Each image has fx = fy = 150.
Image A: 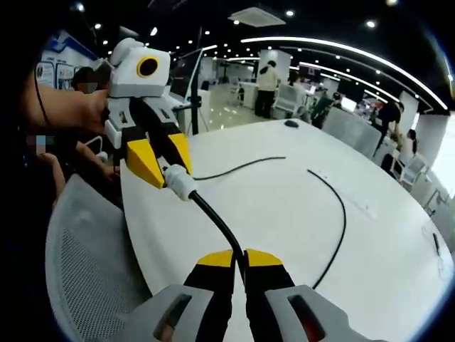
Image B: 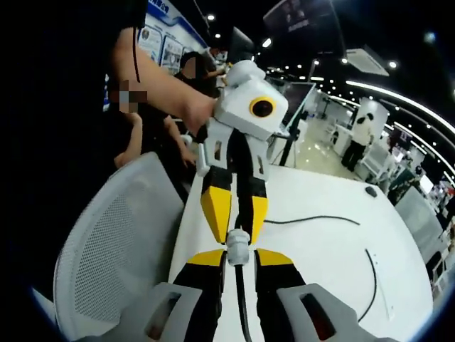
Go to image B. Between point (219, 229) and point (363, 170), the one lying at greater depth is point (363, 170).
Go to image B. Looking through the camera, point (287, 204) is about 0.5 m away.
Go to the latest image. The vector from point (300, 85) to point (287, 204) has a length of 0.5 m.
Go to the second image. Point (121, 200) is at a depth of 0.2 m.
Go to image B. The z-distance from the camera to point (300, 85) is 0.5 m.
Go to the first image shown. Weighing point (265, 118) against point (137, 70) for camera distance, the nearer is point (137, 70).
